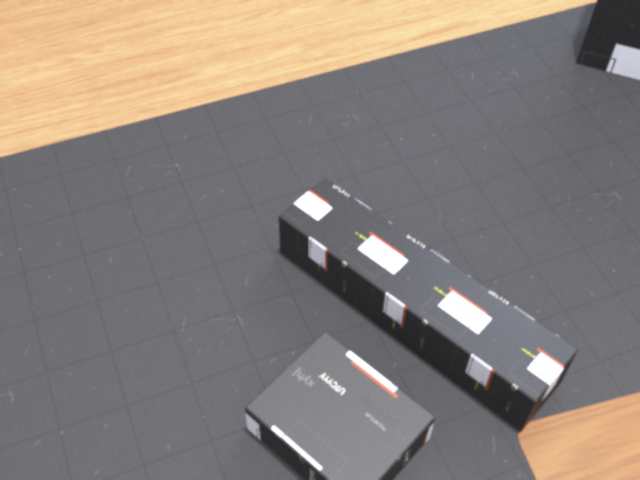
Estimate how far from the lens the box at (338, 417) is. About 464 mm
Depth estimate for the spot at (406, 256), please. About 520 mm
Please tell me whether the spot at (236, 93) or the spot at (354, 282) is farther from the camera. The spot at (236, 93)
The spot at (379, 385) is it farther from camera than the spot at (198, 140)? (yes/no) No
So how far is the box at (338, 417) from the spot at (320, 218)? About 139 mm
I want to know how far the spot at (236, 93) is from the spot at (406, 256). About 1250 mm
